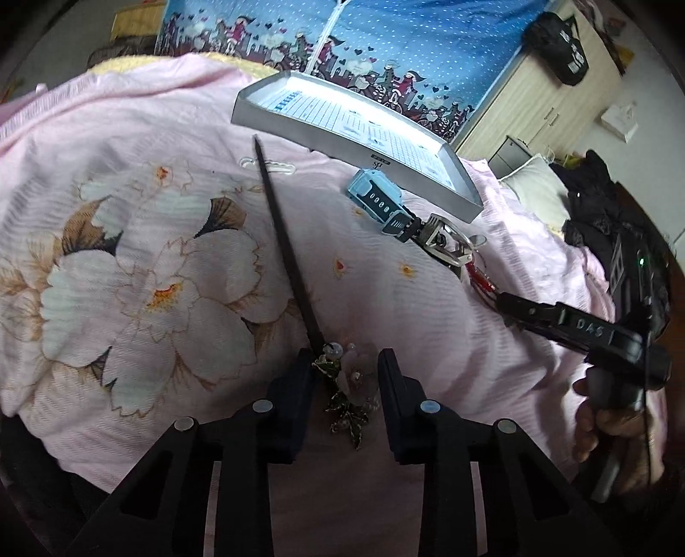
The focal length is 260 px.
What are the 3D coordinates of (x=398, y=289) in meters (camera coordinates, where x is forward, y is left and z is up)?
(0.153, -0.032, 0.000)

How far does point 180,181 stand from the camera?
11.2 centimetres

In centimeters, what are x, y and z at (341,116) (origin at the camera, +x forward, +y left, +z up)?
(36.6, 0.4, 28.3)

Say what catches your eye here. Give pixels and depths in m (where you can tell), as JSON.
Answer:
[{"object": "long dark hair stick", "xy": [287, 240], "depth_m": 0.132}, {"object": "pink bedspread", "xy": [129, 129]}, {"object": "tray", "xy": [355, 142], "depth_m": 0.259}]

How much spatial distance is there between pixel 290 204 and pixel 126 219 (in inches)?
3.70

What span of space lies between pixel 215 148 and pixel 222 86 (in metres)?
0.187

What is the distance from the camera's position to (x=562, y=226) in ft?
2.251

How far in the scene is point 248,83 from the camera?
0.300m

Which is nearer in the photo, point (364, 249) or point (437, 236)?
point (364, 249)

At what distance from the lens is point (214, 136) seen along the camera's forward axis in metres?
0.204

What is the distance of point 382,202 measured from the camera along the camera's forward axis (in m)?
0.204

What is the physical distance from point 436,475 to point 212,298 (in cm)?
9.9

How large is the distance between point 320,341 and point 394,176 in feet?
0.801

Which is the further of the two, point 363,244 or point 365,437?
point 363,244

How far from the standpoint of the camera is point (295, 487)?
0.284 ft

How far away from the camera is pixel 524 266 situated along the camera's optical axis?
0.996 feet

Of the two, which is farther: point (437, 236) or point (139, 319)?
point (437, 236)

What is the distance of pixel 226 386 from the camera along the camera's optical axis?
9.0cm
